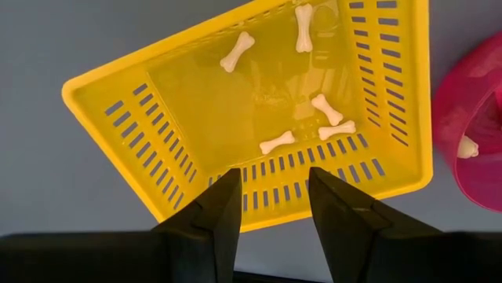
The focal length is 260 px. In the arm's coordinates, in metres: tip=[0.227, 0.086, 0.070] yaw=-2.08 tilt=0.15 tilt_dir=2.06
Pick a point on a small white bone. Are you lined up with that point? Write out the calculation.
Small white bone: pixel (245, 43)
Spot straight below the gripper: (276, 117)
Offset right in the picture: about -0.020 m
Offset up in the picture: about 0.048 m
Picture right, in the arm's axes = (cos(yaw), sin(yaw)) = (cos(-2.08), sin(-2.08)) = (-0.487, -0.873)
Picture up, in the arm's axes = (-sin(yaw), cos(yaw)) = (0.873, -0.487)
Move = offset right * picture right + offset up * picture up = -0.020 * (-0.487, -0.873) + 0.048 * (0.873, -0.487) = (0.052, -0.006) m
Target = tip + move = (0.227, 0.086) + (0.052, -0.006) = (0.279, 0.080) m
Length of the move = sqrt(0.052^2 + (-0.006)^2) = 0.052 m
Lined up (within 0.02 m)? 0.052 >= 0.02, so no
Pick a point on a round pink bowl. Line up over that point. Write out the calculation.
Round pink bowl: pixel (467, 98)
Spot straight below the gripper: (276, 117)
Offset right in the picture: about 0.101 m
Offset up in the picture: about 0.024 m
Picture right, in the arm's axes = (cos(yaw), sin(yaw)) = (cos(-2.08), sin(-2.08)) = (-0.487, -0.873)
Picture up, in the arm's axes = (-sin(yaw), cos(yaw)) = (0.873, -0.487)
Move = offset right * picture right + offset up * picture up = 0.101 * (-0.487, -0.873) + 0.024 * (0.873, -0.487) = (-0.028, -0.100) m
Target = tip + move = (0.227, 0.086) + (-0.028, -0.100) = (0.199, -0.014) m
Length of the move = sqrt((-0.028)^2 + (-0.100)^2) = 0.104 m
Lined up already (within 0.02 m)? 0.104 >= 0.02, so no
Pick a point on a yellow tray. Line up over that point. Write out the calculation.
Yellow tray: pixel (178, 118)
Spot straight below the gripper: (276, 117)
Offset right in the picture: about -0.067 m
Offset up in the picture: about -0.001 m
Picture right, in the arm's axes = (cos(yaw), sin(yaw)) = (cos(-2.08), sin(-2.08)) = (-0.487, -0.873)
Picture up, in the arm's axes = (-sin(yaw), cos(yaw)) = (0.873, -0.487)
Move = offset right * picture right + offset up * picture up = -0.067 * (-0.487, -0.873) + (-0.001) * (0.873, -0.487) = (0.032, 0.059) m
Target = tip + move = (0.227, 0.086) + (0.032, 0.059) = (0.259, 0.145) m
Length of the move = sqrt(0.032^2 + 0.059^2) = 0.067 m
Lined up already (within 0.02 m)? 0.067 >= 0.02, so no
